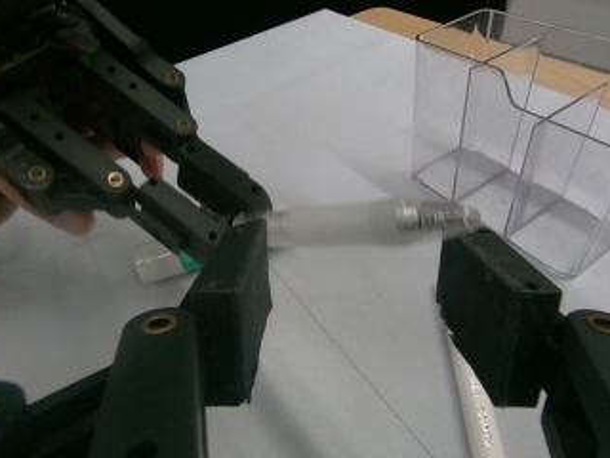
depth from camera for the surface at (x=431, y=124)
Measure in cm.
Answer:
25.5 centimeters
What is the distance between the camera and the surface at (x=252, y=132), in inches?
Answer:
14.8 inches
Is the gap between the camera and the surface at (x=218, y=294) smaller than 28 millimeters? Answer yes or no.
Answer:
no
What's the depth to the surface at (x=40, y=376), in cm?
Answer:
22.8 centimeters
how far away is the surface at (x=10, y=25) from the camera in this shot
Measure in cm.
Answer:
14.5 centimeters
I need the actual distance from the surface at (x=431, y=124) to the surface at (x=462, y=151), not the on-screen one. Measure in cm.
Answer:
2.7 centimeters
